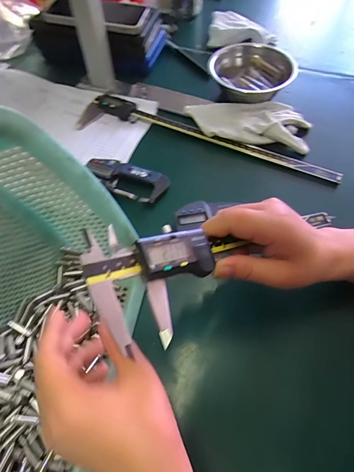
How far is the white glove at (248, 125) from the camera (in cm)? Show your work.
Edges: (187, 105), (307, 129)
Real size ~ 18.3 cm
Apparent size = sqrt((307 - 187)**2 + (129 - 105)**2) = 122 px
Focal length ~ 310 px
Distance = focal length * real size / apparent size = 310 * 18.3 / 122 = 46.5 cm
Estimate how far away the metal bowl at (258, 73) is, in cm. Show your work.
Edges: (207, 71), (298, 71)
Real size ~ 14.2 cm
Apparent size = 298 - 207 = 91 px
Distance = focal length * real size / apparent size = 310 * 14.2 / 91 = 48.4 cm
